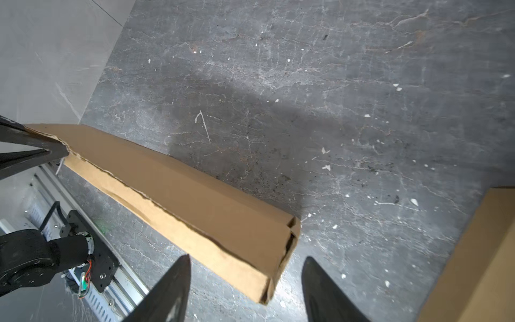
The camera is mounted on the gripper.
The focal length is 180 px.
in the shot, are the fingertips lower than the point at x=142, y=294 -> no
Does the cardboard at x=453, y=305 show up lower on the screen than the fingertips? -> yes
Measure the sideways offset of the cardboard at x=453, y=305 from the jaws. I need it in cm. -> right 21.6
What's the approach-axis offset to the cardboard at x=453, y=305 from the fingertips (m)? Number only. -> 0.040
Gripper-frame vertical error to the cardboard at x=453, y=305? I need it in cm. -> down 12.0
